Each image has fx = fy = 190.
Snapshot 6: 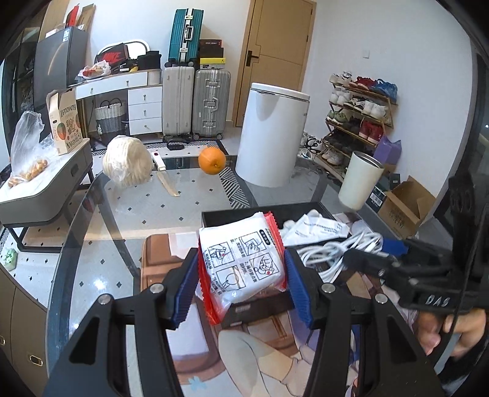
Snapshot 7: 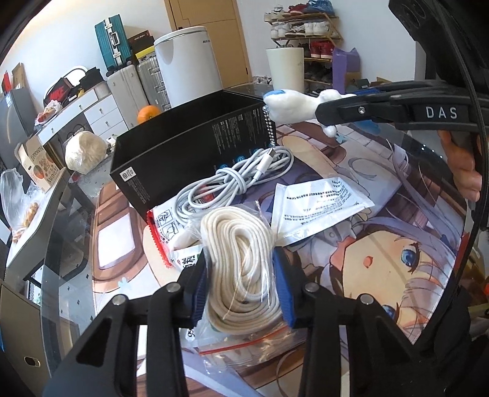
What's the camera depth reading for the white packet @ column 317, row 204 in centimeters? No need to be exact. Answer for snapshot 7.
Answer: 15 centimeters.
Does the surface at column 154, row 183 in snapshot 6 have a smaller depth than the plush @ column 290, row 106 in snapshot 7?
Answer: Nope.
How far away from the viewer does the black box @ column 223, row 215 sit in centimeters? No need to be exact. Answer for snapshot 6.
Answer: 22 centimeters.
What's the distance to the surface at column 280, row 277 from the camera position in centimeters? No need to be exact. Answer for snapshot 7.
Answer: 9 centimeters.
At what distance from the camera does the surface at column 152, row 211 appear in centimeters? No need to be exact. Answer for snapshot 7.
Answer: 17 centimeters.
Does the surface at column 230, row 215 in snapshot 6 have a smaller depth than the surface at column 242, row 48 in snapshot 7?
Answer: Yep.
